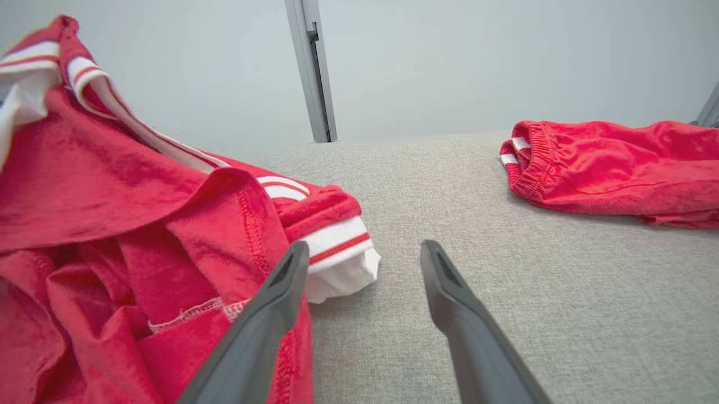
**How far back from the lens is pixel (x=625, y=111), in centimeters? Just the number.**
65.1

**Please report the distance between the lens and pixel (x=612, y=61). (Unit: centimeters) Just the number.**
59.0

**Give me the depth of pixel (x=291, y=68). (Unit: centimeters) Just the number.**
63.1

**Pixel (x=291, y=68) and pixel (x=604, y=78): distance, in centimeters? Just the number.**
71.9

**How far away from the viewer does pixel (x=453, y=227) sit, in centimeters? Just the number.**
21.9

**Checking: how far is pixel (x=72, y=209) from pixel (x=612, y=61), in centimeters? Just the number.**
90.8

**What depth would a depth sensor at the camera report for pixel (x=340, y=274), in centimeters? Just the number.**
14.9

